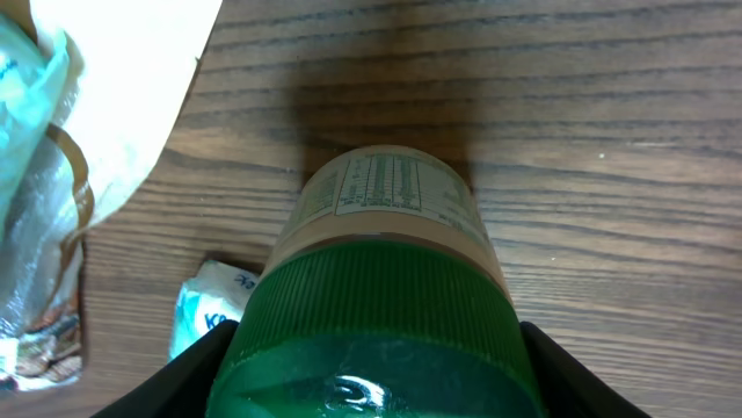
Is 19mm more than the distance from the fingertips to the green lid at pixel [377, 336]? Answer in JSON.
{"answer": false}
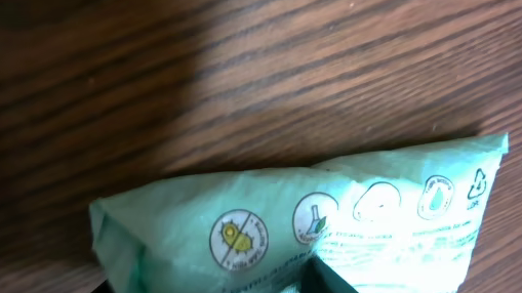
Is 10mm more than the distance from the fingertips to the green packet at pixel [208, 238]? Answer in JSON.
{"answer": false}
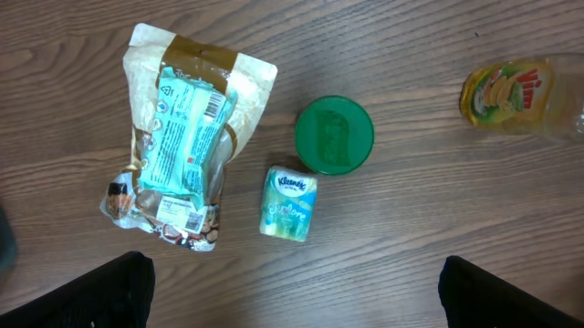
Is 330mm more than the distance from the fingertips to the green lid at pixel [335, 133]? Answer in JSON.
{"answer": true}
